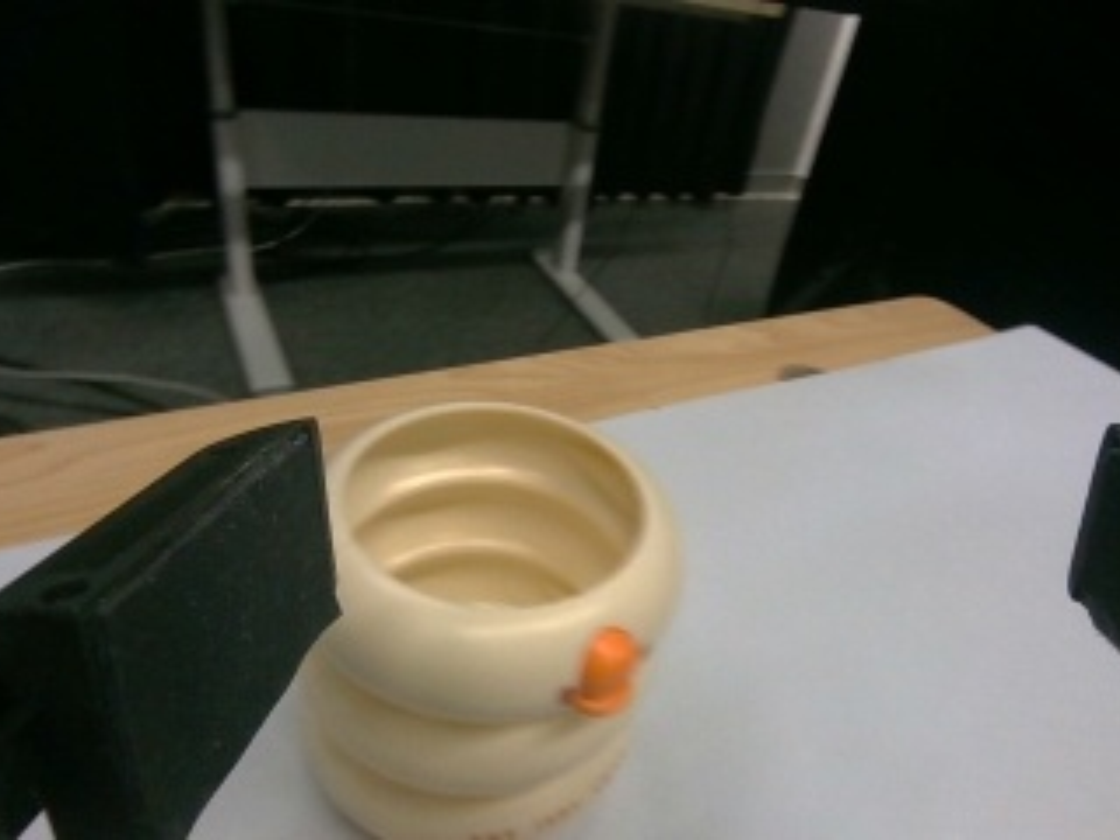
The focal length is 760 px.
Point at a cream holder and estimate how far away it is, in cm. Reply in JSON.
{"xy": [502, 533], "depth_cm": 25.2}
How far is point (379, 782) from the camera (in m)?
0.196
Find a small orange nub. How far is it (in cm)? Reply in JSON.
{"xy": [600, 694], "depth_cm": 17.4}
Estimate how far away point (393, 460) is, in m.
0.221
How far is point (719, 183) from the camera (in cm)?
264.3
